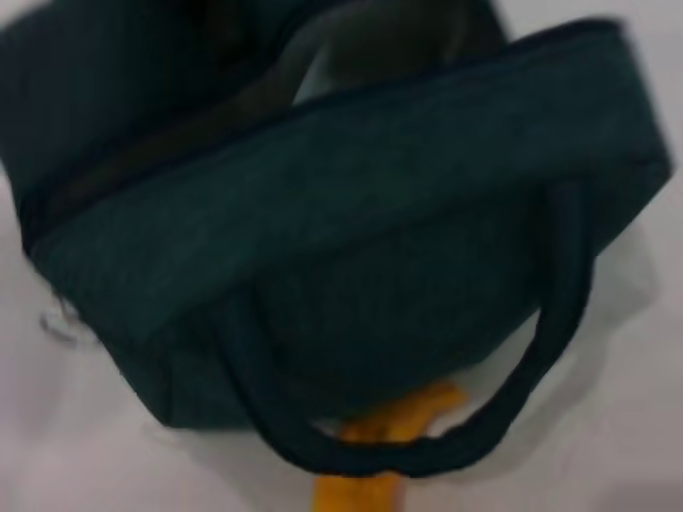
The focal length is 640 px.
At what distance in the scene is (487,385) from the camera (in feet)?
1.092

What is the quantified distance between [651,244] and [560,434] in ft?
0.417

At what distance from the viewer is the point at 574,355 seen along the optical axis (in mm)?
333

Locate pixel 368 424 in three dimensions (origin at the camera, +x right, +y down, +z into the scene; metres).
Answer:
(0.010, 0.082, 0.321)

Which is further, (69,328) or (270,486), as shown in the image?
(69,328)

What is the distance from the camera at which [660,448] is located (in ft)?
0.986

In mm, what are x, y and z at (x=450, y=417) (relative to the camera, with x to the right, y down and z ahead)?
(51, 80, 324)

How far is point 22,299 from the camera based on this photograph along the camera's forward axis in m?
0.393

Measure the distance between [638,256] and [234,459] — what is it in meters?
0.242

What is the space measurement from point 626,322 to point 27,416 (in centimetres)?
32.1

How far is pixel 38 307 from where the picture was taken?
1.274 feet

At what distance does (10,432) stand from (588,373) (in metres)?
0.301

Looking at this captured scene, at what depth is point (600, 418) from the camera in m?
0.310

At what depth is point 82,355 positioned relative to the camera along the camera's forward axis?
1.204 feet

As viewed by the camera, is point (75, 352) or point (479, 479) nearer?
point (479, 479)

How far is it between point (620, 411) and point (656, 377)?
2.7 centimetres

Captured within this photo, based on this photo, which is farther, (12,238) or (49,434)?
(12,238)

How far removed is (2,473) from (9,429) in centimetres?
2.3

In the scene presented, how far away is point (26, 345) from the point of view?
37.4cm

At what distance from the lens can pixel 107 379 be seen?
357 mm

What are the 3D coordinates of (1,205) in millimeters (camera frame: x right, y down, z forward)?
(-233, -36, 438)
